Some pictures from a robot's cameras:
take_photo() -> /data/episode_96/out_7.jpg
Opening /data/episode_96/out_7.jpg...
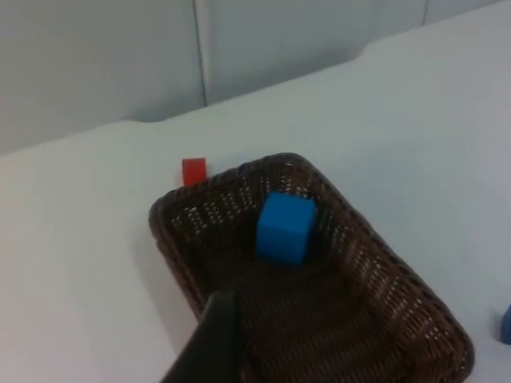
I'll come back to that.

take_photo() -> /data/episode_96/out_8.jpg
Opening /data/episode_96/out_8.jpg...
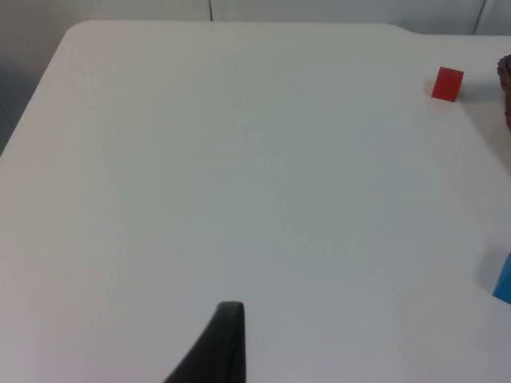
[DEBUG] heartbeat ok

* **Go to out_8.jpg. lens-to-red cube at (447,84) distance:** 609 millimetres.
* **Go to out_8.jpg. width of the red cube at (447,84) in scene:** 28 millimetres.
